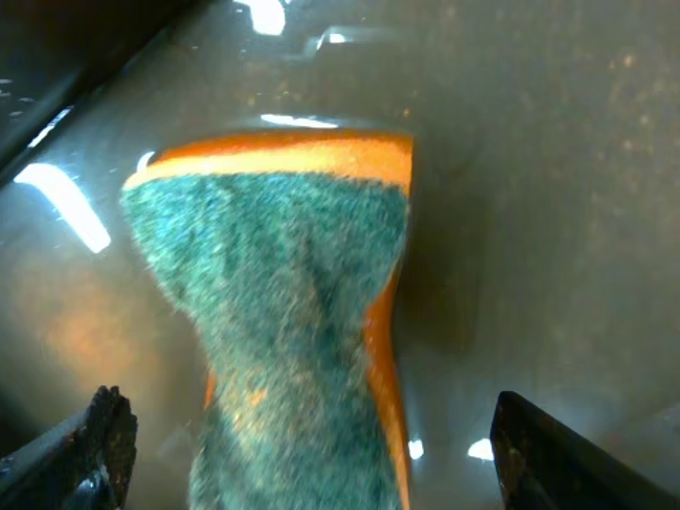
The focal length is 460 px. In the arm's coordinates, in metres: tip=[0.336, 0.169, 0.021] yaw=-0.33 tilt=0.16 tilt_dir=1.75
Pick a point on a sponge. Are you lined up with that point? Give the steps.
Sponge: at (265, 213)
Going straight down, the gripper lands at: (308, 419)
Error right in the picture ≈ -0.007 m
Error up in the picture ≈ 0.043 m
Picture right, in the arm's axes = (cos(yaw), sin(yaw)) = (cos(-0.33), sin(-0.33)) = (0.946, -0.324)
Picture up, in the arm's axes = (-sin(yaw), cos(yaw)) = (0.324, 0.946)
Move = error right * picture right + error up * picture up = -0.007 * (0.946, -0.324) + 0.043 * (0.324, 0.946) = (0.007, 0.043) m
Target = tip + move = (0.336, 0.169) + (0.007, 0.043) = (0.343, 0.212) m
Length of the move = sqrt(0.007^2 + 0.043^2) = 0.044 m
Lined up (within 0.02 m)? 0.044 >= 0.02, so no
